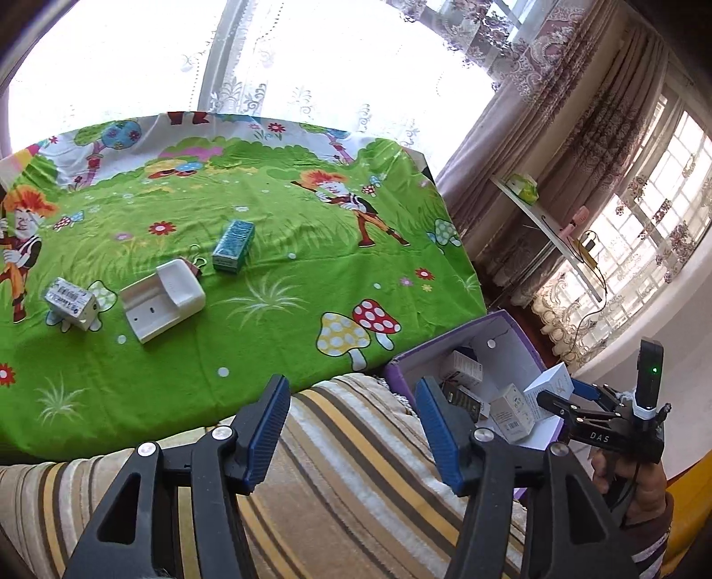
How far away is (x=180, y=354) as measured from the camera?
0.218m

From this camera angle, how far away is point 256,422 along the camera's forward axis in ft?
0.271

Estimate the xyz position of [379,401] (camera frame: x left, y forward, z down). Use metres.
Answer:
(-0.024, 0.223, 0.079)

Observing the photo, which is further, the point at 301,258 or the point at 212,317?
the point at 301,258

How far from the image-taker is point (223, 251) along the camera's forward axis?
278mm

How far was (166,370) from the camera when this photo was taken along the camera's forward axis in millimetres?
203

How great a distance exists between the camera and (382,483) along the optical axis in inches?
5.76

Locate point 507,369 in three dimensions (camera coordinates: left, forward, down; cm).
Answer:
(-30.8, 47.0, 12.0)

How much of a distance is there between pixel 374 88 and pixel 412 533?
0.944 meters

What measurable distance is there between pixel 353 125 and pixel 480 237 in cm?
107.5

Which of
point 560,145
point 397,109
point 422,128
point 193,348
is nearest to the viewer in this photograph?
point 193,348

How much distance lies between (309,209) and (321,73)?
1.575 feet

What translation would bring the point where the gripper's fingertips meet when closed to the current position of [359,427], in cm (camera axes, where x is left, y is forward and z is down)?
(-0.7, 5.5, 5.2)

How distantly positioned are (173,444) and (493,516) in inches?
7.73

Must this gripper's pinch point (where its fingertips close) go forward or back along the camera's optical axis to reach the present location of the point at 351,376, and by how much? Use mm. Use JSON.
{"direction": "forward", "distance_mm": 133}

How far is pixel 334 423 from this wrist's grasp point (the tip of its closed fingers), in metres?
0.074

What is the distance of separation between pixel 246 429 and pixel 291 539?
0.087m

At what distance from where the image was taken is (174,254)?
0.279 meters

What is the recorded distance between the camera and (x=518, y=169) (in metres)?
0.980

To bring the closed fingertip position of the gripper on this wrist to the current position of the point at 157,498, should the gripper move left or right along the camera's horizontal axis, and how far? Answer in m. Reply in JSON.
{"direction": "left", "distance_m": 0.052}

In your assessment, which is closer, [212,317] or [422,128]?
[212,317]

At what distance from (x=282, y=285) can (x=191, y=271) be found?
0.354 ft

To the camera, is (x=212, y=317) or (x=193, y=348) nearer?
(x=193, y=348)

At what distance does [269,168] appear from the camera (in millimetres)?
492

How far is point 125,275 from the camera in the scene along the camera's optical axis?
0.234 m

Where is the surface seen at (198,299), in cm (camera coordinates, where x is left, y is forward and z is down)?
(14.8, 23.7, -0.8)

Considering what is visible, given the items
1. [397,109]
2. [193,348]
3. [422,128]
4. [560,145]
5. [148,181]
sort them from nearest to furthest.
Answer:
1. [193,348]
2. [148,181]
3. [397,109]
4. [422,128]
5. [560,145]
